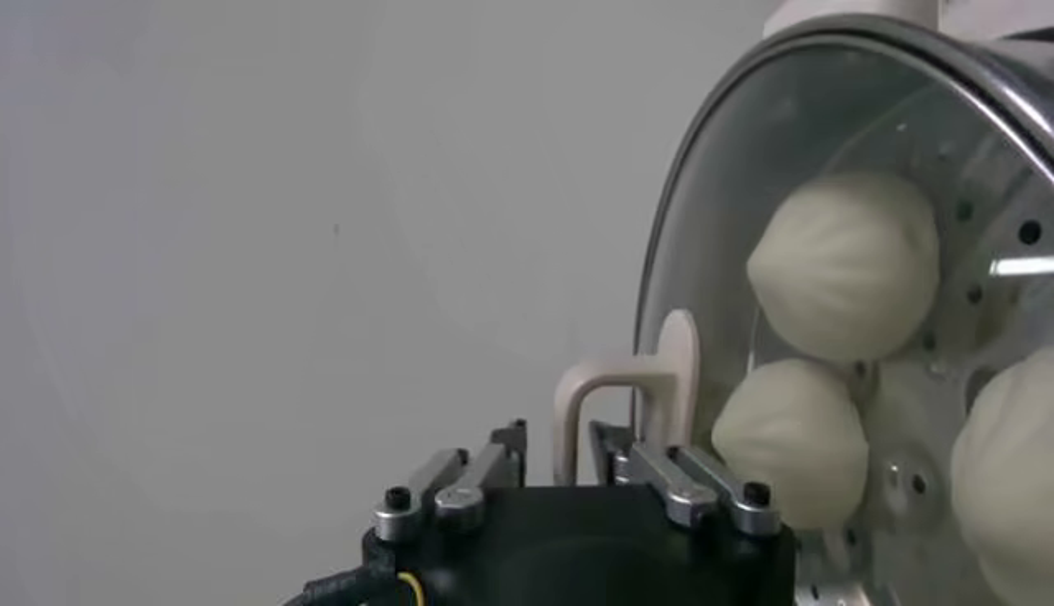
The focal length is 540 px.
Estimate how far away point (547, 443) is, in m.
0.491
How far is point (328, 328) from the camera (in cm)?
48.3
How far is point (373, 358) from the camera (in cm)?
48.6
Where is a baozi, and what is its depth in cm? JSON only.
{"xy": [844, 265], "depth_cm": 19.6}
